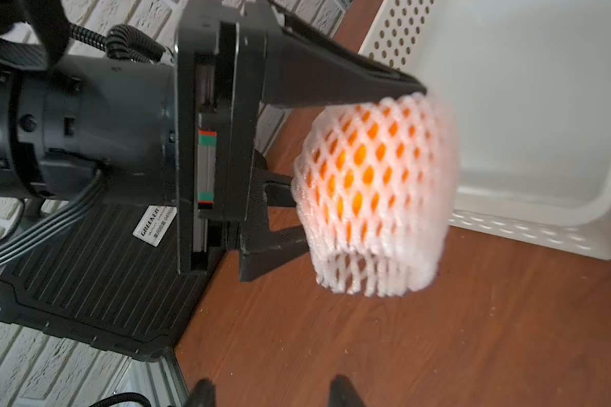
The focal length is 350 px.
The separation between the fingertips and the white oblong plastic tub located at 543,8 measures 412 millimetres.
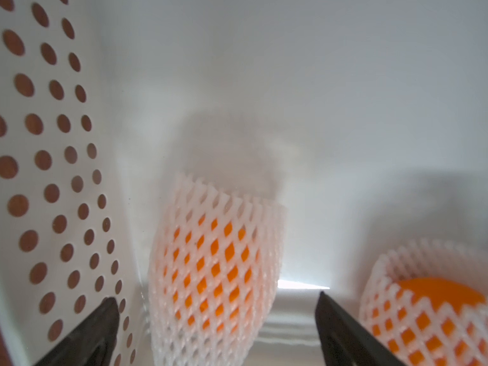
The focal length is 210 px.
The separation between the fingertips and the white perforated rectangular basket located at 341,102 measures 120 millimetres.
